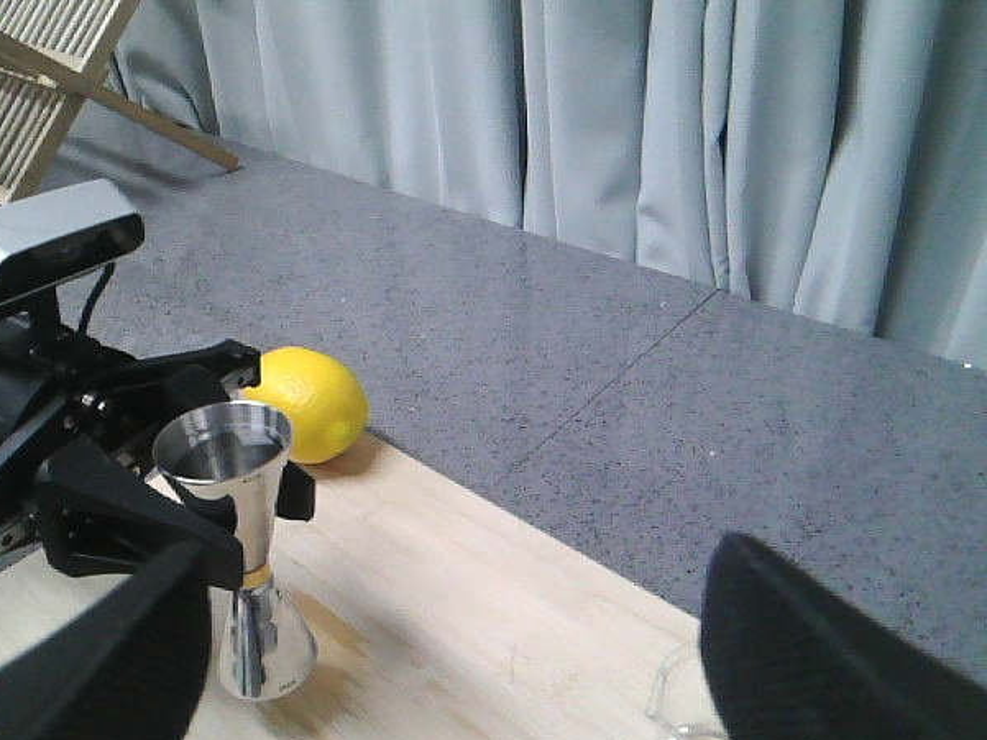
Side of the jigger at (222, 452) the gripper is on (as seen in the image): right
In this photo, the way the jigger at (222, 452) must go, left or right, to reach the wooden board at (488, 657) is right.
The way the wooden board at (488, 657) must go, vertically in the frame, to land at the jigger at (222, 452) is up.
